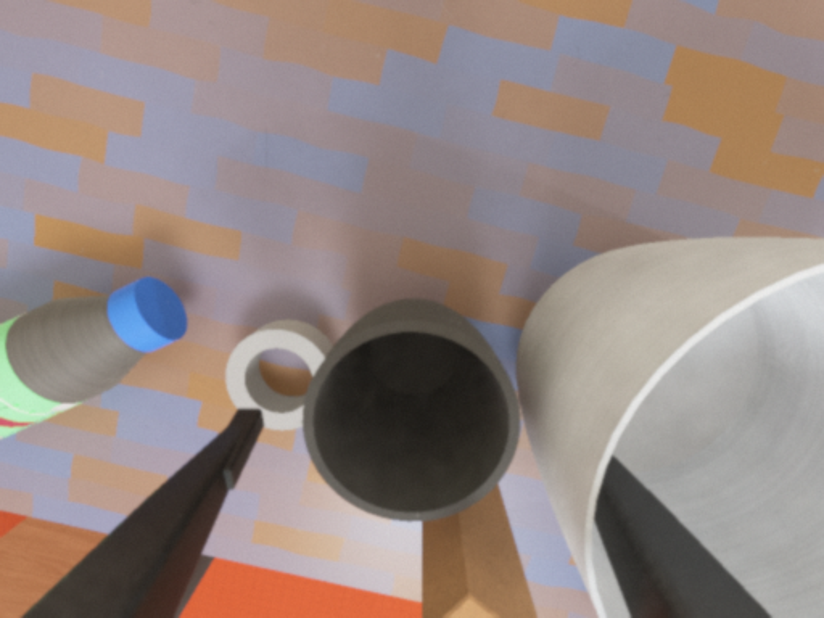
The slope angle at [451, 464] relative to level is 88 deg.
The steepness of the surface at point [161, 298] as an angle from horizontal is 90 deg.
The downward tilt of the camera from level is 78 deg.
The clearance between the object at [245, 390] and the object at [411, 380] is 8 mm.
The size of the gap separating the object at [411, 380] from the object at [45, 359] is 72 mm.
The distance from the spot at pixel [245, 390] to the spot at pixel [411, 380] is 78 mm.
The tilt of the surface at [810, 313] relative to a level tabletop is 84 deg.
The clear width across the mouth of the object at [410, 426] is 63 mm.
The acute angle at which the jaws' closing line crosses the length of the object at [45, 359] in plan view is 25 deg.
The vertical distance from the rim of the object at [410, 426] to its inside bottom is 76 mm.
